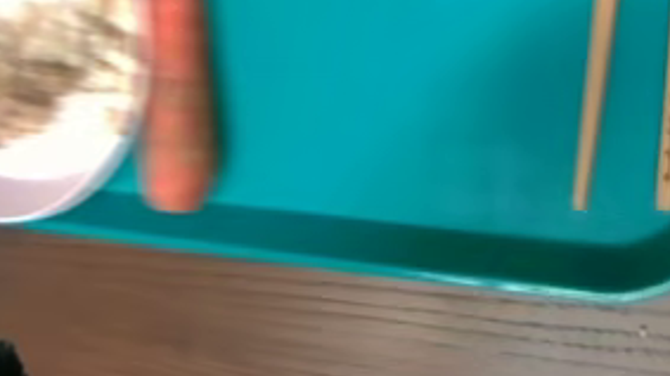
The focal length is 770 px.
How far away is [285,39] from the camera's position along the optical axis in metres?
0.289

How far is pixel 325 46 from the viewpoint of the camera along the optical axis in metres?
0.284

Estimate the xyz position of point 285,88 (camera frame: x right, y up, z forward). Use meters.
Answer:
(-0.019, 0.039, 0.296)

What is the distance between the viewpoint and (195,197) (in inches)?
11.98

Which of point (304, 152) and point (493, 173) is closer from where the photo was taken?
point (493, 173)

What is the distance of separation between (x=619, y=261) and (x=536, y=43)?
3.21 inches

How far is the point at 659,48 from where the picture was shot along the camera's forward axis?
24.1 centimetres

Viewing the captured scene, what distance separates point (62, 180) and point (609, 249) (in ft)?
0.742

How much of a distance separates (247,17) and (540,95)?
0.114m

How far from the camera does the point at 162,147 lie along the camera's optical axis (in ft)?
0.970

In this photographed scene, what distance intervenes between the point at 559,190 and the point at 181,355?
19.4 centimetres

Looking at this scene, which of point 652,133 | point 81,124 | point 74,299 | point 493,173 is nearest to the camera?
point 652,133

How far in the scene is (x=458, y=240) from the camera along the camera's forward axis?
11.36 inches

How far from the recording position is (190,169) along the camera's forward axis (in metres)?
0.298

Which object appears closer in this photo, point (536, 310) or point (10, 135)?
point (536, 310)

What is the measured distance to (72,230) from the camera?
0.342 meters

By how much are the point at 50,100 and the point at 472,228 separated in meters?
0.182

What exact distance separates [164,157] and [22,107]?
3.24 inches

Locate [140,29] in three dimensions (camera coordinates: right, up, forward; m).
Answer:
(-0.073, 0.061, 0.293)

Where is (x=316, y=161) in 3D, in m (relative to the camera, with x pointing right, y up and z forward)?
(-0.007, 0.011, 0.303)

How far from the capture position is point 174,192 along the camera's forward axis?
302mm

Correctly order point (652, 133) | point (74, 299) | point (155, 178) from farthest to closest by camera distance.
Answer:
point (74, 299)
point (155, 178)
point (652, 133)

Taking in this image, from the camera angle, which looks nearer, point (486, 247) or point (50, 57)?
point (486, 247)
